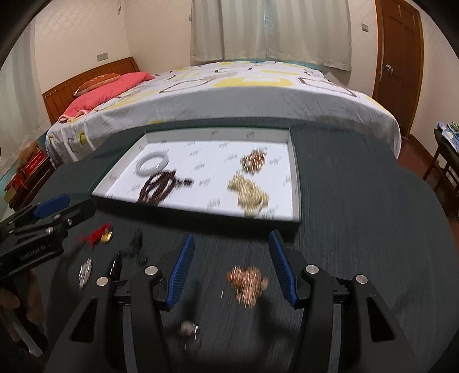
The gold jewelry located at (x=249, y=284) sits 15.1 centimetres from the camera.
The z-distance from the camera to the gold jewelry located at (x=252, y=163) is 27.3 centimetres.
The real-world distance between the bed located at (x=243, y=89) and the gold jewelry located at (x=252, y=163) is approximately 29.7 centimetres.
